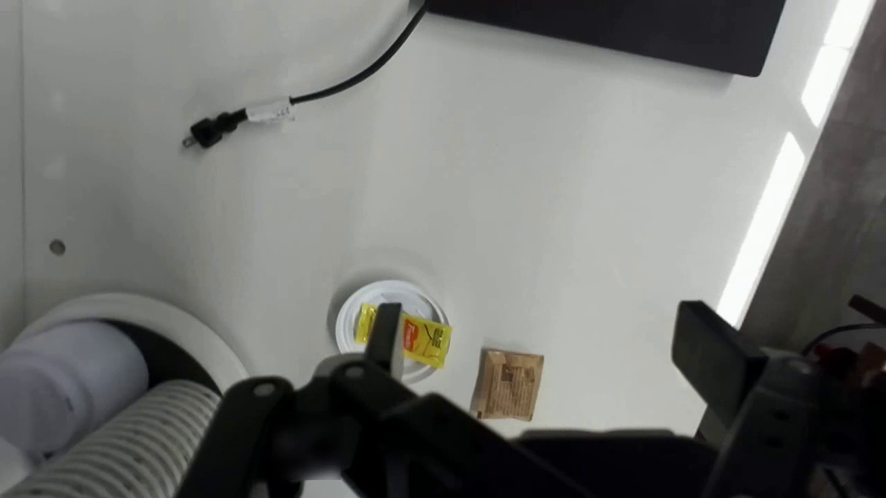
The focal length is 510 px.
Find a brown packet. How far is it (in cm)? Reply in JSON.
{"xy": [512, 385], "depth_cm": 41.4}
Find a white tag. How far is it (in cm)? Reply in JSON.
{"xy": [268, 110], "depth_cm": 37.6}
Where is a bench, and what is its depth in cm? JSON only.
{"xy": [568, 207], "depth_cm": 37.8}
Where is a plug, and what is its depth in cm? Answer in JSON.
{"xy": [210, 130], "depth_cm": 37.8}
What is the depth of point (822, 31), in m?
0.339
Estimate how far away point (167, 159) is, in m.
0.392
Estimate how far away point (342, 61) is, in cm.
36.4
